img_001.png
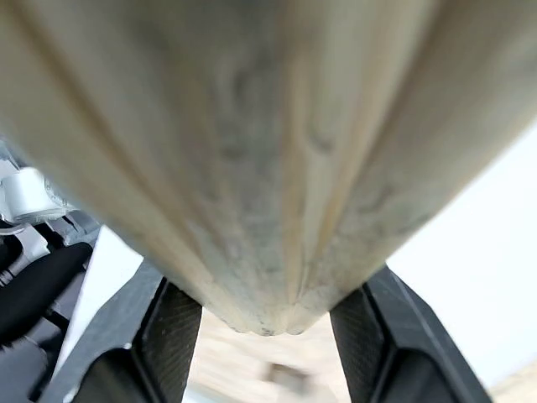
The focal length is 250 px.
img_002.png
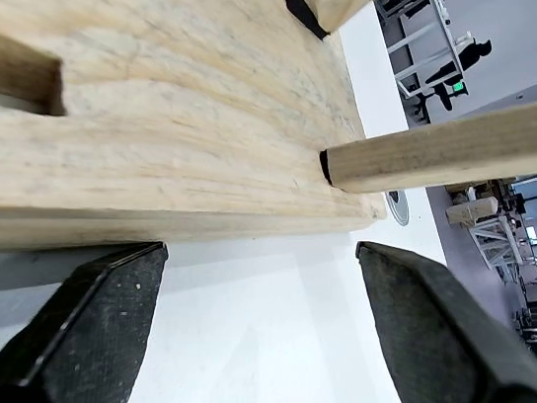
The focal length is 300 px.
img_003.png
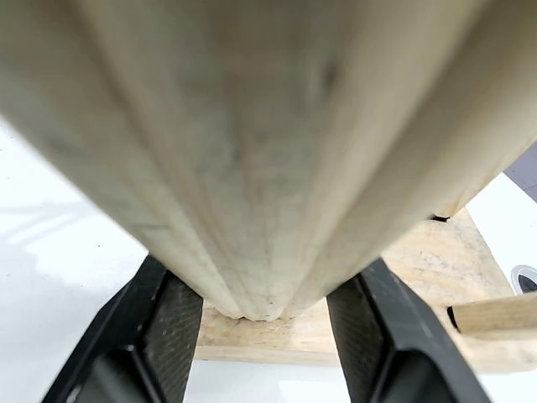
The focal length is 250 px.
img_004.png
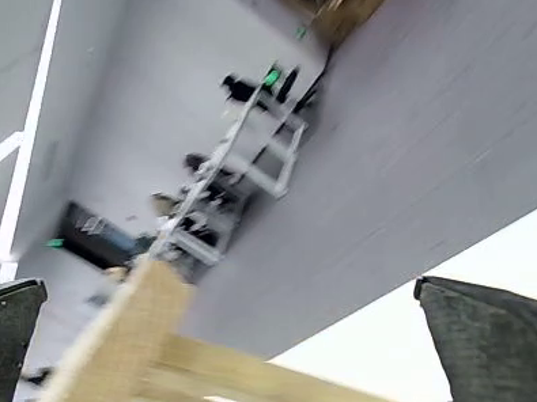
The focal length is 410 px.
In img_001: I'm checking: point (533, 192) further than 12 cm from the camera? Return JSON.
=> {"result": true}
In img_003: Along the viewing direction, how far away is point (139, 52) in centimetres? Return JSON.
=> {"result_cm": 2.8}
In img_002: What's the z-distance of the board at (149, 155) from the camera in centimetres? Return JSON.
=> {"result_cm": 6.7}
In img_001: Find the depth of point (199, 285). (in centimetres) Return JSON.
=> {"result_cm": 6.5}
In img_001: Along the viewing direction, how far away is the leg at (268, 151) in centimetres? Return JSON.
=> {"result_cm": 3.6}
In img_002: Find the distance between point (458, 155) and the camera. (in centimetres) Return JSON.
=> {"result_cm": 11.0}
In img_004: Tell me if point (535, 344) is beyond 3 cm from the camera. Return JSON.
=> {"result": true}
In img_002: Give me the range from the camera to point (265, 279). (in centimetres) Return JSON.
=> {"result_cm": 13.6}
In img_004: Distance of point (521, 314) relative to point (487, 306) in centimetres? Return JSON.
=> {"result_cm": 0.7}
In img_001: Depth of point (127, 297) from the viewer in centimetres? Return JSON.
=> {"result_cm": 6.2}
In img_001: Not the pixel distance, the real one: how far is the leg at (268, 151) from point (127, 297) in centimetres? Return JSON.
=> {"result_cm": 5.2}
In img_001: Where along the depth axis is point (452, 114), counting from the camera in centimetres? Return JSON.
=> {"result_cm": 3.3}
